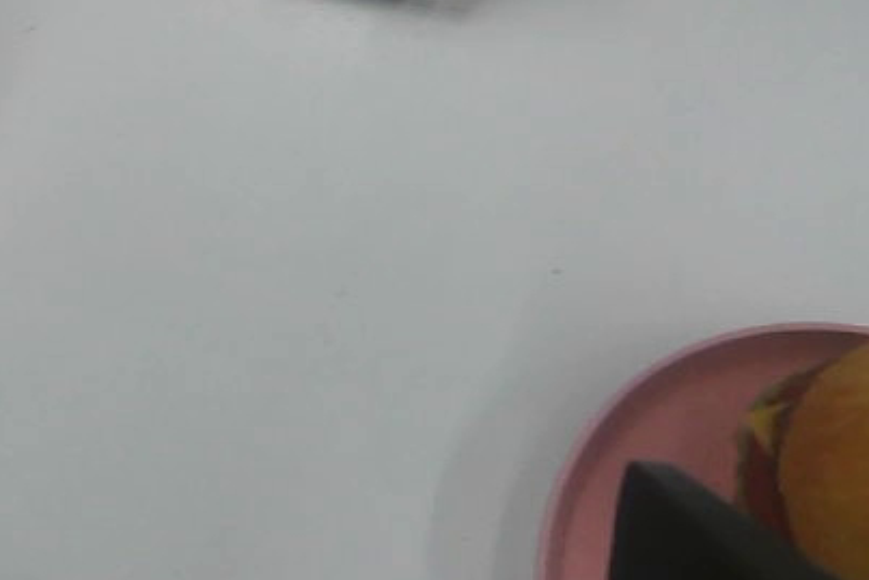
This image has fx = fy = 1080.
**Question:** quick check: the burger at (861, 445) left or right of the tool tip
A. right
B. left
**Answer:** A

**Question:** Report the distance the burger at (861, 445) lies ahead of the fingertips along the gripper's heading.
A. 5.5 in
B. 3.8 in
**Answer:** A

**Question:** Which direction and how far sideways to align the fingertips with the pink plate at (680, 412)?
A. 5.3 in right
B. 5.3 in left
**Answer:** A

